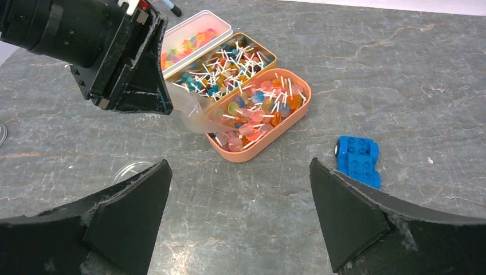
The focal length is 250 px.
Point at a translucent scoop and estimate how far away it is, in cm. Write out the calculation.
Position in the image: (191, 103)
Edge pixels: (190, 131), (204, 97)
Size in pixels = sqrt((204 - 190)^2 + (131 - 97)^2) = 37 px
Real size ≈ 5.1 cm
Depth = focal length * real size / size in pixels = 250 * 5.1 / 37 = 34.5 cm
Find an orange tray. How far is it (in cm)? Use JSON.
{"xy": [236, 157], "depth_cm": 38.0}
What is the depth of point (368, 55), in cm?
49.6
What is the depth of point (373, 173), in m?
0.34
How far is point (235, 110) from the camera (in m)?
0.42
